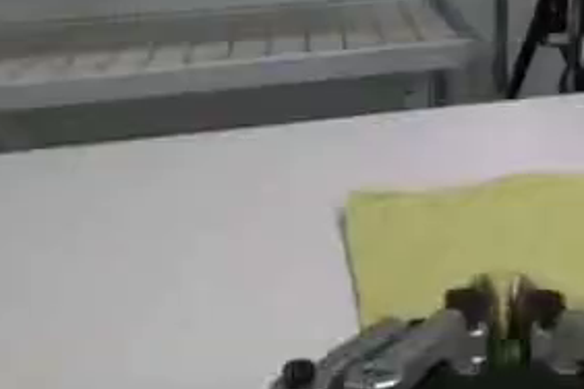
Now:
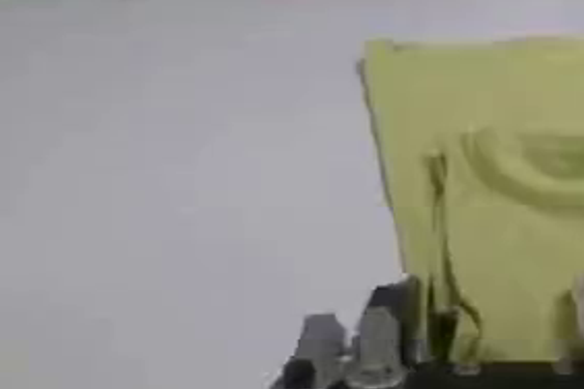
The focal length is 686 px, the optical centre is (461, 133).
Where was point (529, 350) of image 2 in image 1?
out of view
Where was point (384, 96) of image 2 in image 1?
[370, 255]
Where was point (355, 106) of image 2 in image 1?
[341, 269]
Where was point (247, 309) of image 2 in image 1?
out of view
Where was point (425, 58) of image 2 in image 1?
[411, 206]
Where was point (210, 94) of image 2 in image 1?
[191, 265]
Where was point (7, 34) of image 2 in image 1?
out of view
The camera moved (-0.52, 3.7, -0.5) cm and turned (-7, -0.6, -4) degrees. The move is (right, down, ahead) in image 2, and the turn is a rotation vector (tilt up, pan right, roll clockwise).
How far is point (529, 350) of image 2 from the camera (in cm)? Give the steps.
Match in image 1: out of view, so can't triangulate
Estimated depth: about 21.1 cm
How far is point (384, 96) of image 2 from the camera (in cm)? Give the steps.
Match in image 1: (370, 255)
Lens distortion: small
With the camera's turn undone = (370, 255) rotated by (7, 0.6, 4) degrees = (373, 164)
Shift in y = 164 - 96 = 68 px
Pixels from centre = 164 - 133 = 31 px
Depth = (focal length * move down - pixels from centre * move ahead) / shift = (686 * 3.7 - 31 * (-0.5)) / 68 = (2538.2 - (-15.5)) / 68 = 2553.7 / 68 = 37.6 cm
